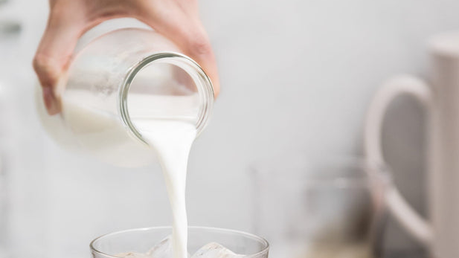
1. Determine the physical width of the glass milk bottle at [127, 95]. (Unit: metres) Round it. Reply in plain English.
I'd estimate 0.07 m.
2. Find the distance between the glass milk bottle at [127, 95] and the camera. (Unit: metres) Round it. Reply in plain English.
Maybe 0.76 m.
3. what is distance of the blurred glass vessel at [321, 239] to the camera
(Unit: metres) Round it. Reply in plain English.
The depth is 0.98 m.
